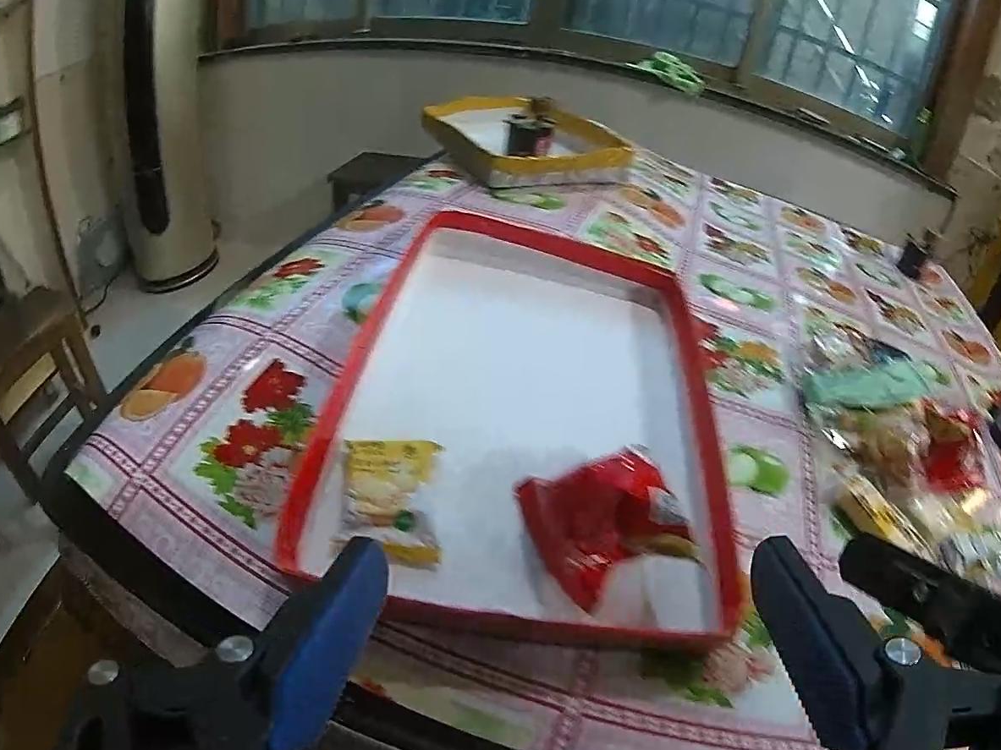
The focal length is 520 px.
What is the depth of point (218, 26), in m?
1.209
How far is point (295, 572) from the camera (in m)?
0.183
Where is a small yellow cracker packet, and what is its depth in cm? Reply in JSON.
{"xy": [387, 476], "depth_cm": 23.6}
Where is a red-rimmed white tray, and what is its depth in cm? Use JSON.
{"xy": [528, 350], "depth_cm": 34.1}
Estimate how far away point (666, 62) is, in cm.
123.7
